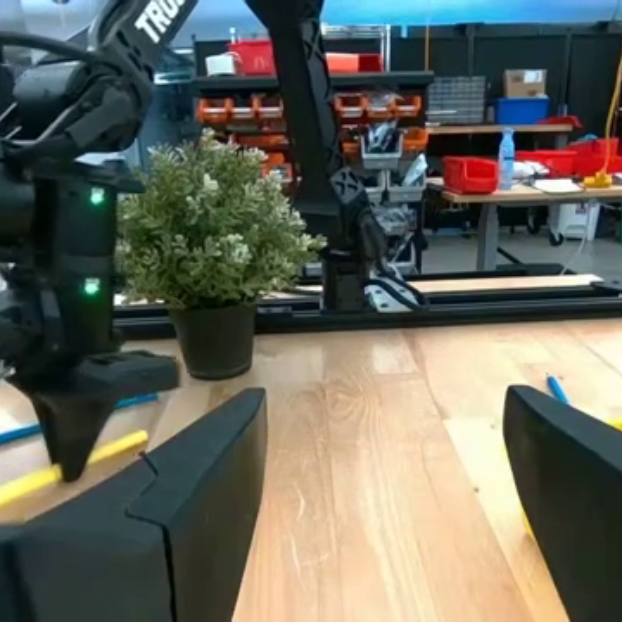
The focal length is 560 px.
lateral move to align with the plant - Left 11 cm
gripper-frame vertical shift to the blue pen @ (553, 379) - Down 18 cm
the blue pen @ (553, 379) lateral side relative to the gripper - Right
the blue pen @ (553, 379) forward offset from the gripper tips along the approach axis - 36 cm
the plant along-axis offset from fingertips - 34 cm
